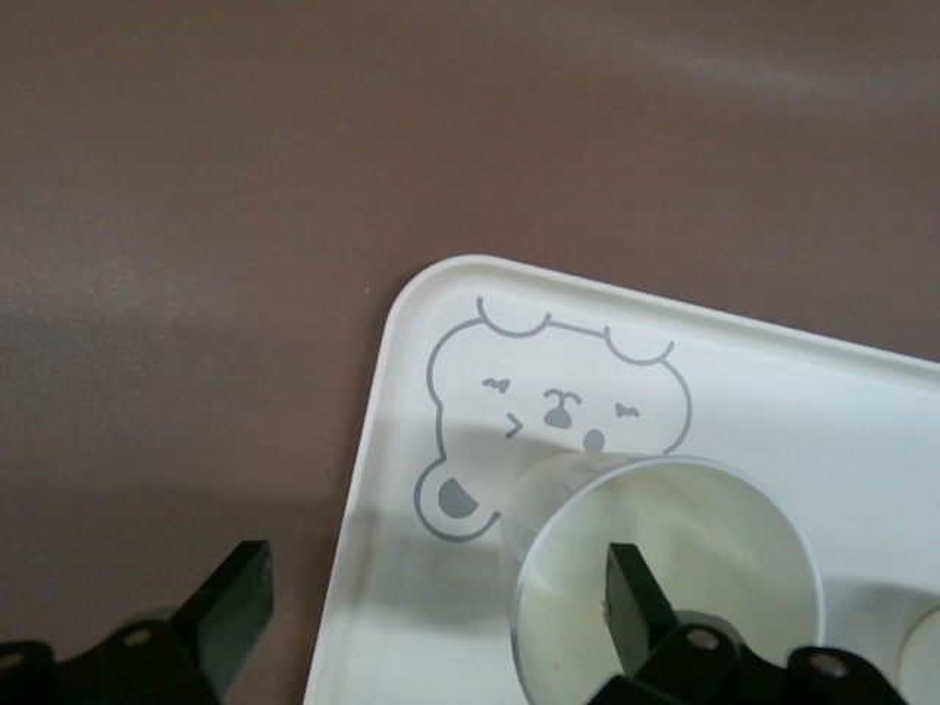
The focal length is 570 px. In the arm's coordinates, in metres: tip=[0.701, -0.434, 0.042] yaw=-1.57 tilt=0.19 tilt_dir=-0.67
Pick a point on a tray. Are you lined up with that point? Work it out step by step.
Tray: at (514, 363)
Where the gripper would land: (432, 537)
Error right in the image ≈ 0.031 m
Error up in the image ≈ 0.063 m
Image right, in the arm's axes = (cos(yaw), sin(yaw)) = (cos(-1.57), sin(-1.57)) = (0.001, -1.000)
Image up, in the arm's axes = (-sin(yaw), cos(yaw)) = (1.000, 0.001)
Move = error right × image right + error up × image up = 0.031 × (0.001, -1.000) + 0.063 × (1.000, 0.001) = (0.063, -0.031) m
Target = tip + move = (0.701, -0.434) + (0.063, -0.031) = (0.764, -0.465) m
Distance to move = √(0.063² + (-0.031)²) = 0.070 m
Lined up (within 0.02 m)? 0.070 ≥ 0.02, so no
